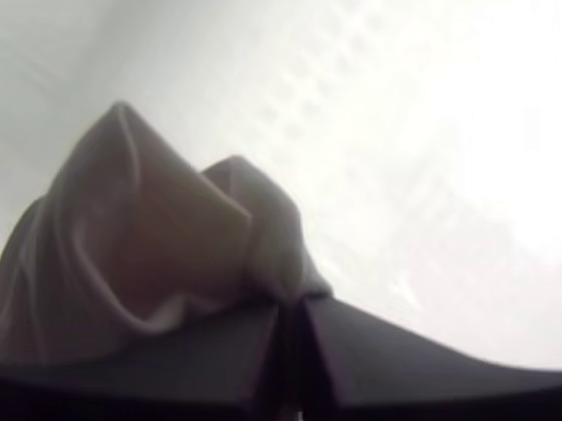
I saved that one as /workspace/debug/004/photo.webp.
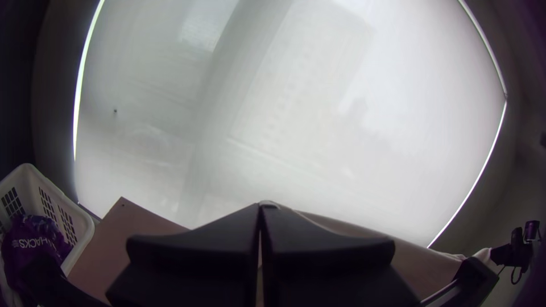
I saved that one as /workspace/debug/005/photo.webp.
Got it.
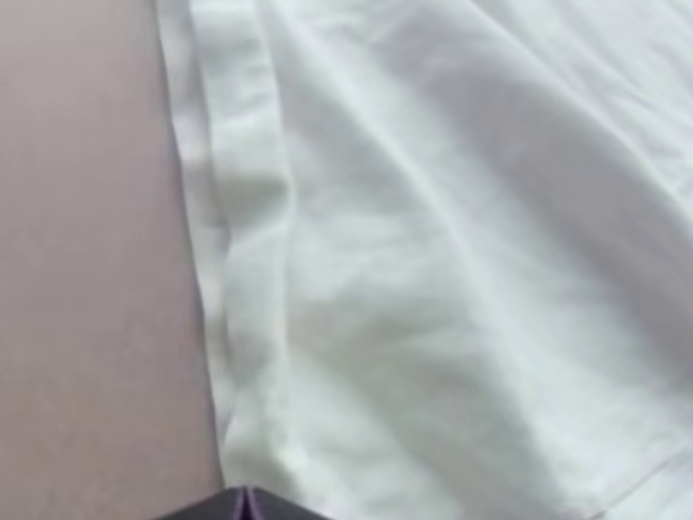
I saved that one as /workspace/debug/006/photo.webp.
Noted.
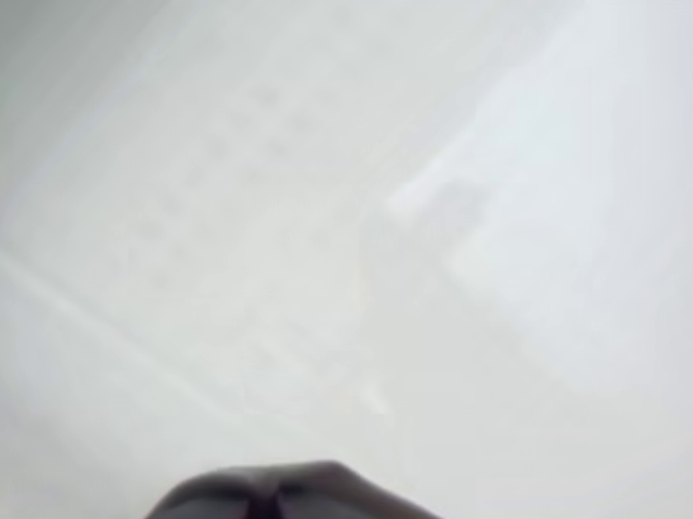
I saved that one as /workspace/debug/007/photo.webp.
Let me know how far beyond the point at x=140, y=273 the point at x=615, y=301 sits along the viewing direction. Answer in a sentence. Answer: The point at x=615, y=301 is farther by 129 mm.
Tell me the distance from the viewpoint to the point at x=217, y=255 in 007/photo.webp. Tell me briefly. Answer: About 463 mm.
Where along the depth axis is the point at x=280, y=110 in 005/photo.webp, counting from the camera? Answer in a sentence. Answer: I'd estimate 477 mm.
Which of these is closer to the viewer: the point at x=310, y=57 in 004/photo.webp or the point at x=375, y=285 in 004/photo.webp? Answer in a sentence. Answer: The point at x=310, y=57 in 004/photo.webp is nearer.
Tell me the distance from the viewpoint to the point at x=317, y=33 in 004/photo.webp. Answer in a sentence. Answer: That's 565 mm.
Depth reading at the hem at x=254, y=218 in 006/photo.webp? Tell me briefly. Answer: Roughly 142 mm from the viewpoint.
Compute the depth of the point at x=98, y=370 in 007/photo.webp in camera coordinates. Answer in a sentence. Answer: Its depth is about 465 mm.
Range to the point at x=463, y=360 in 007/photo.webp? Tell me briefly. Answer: 554 mm from the camera.
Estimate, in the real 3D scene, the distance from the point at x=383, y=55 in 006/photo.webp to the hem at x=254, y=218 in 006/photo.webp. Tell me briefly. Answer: Approximately 74 mm.
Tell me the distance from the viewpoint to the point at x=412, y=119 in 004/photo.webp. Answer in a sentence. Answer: It's about 618 mm away.
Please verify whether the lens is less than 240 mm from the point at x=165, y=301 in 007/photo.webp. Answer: no
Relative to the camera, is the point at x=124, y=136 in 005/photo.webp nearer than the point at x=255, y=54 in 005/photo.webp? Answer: no
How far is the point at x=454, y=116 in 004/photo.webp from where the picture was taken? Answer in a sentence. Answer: It's 622 mm away.
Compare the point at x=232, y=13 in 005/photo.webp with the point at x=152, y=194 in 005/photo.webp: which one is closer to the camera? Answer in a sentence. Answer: It's the point at x=232, y=13 in 005/photo.webp.
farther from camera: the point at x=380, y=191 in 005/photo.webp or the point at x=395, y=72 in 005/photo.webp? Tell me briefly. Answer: Looks like the point at x=380, y=191 in 005/photo.webp.
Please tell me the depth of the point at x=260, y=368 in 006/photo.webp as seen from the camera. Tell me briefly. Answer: Looks like 133 mm.
